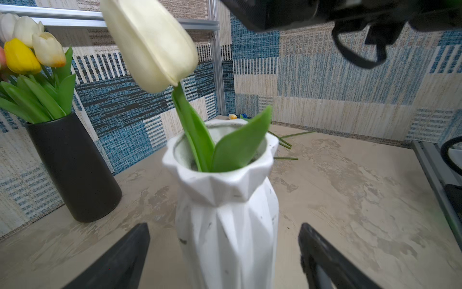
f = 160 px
For the white faceted vase at pixel (x=227, y=218) to get to the black vase at pixel (x=87, y=186), it must be dragged across the image to the left.
Pushing the white faceted vase at pixel (x=227, y=218) to the black vase at pixel (x=87, y=186) moves it, in depth from the camera, farther
best vertical move in the frame to get away from the white faceted vase at pixel (x=227, y=218): down
